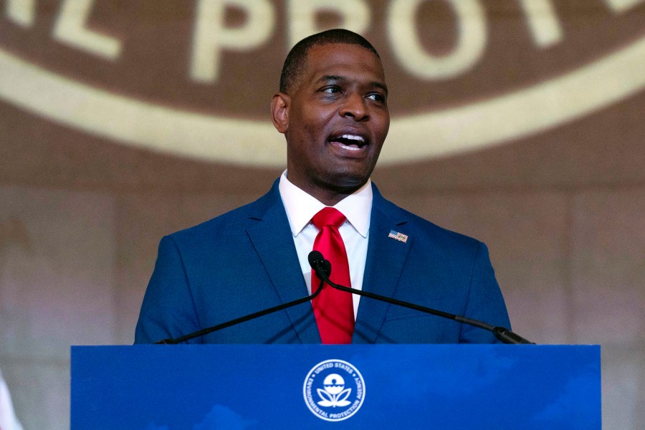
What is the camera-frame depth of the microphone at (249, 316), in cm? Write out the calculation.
Opposite edges: (161, 344), (320, 291)
Physical size parallel to the image plane: about 20.5 cm
Apparent size = sqrt((320 - 161)^2 + (344 - 291)^2) = 168 px
Focal length: about 4740 px
Depth = focal length * physical size / apparent size = 4740 * 20.5 / 168 = 578.4 cm
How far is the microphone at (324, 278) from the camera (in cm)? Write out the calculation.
Opposite edges: (308, 255), (525, 343)
Physical size parallel to the image plane: about 28.6 cm
Apparent size = sqrt((525 - 308)^2 + (343 - 255)^2) = 234 px
Depth = focal length * physical size / apparent size = 4740 * 28.6 / 234 = 579.3 cm
